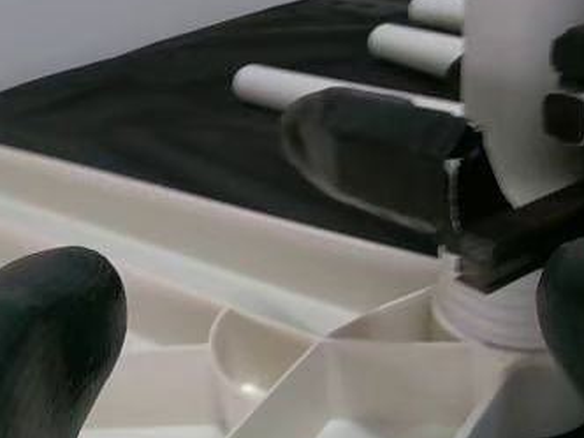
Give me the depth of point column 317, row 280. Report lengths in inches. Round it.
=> 10 inches
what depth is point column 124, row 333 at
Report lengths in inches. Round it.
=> 4 inches
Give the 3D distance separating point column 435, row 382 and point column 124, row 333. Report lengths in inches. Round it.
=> 5 inches
